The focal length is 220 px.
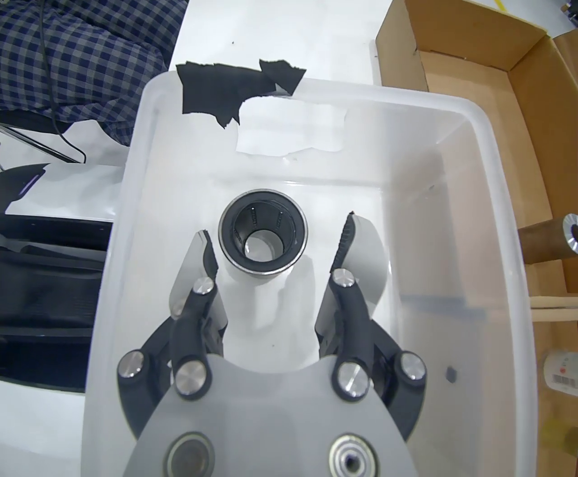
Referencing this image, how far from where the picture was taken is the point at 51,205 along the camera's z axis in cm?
41.9

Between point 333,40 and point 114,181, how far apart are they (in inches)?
18.88

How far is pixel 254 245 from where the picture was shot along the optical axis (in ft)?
0.633

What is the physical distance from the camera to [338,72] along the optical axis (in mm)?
250

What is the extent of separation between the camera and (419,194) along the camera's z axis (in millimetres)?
166

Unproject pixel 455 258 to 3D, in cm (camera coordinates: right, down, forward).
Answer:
(11.1, 1.8, 12.9)

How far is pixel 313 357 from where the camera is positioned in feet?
0.571

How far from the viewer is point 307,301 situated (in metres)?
0.184

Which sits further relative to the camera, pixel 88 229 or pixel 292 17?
pixel 88 229

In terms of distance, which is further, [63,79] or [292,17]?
[63,79]

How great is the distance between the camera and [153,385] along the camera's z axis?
64 mm

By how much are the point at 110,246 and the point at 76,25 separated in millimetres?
474

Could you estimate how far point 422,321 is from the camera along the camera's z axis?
155 mm

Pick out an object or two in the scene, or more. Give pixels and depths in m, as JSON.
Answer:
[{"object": "black linear bearing", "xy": [264, 234], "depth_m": 0.195}]

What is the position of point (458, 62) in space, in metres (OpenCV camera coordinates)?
(0.243, -0.225, 0.262)

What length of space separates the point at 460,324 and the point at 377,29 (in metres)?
0.365

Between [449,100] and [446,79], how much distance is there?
0.207 meters

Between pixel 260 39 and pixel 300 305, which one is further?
pixel 260 39
